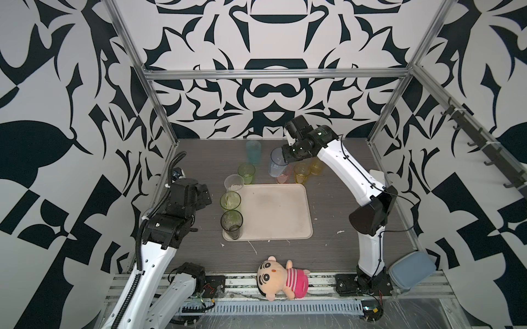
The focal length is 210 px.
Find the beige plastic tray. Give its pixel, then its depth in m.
(271, 212), 0.936 m
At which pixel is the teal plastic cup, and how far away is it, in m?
(253, 148), 1.089 m
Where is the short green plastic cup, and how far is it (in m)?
(247, 171), 1.071 m
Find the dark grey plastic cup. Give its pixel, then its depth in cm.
(232, 224), 87.3 cm
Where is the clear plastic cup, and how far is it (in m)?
(232, 182), 0.906 m
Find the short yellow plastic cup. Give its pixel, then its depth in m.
(300, 172), 1.059 m
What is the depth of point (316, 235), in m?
0.874
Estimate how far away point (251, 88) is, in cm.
104.2
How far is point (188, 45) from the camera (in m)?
0.878
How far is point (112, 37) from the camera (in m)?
0.778
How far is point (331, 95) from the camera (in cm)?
106.8
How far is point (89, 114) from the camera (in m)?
0.670
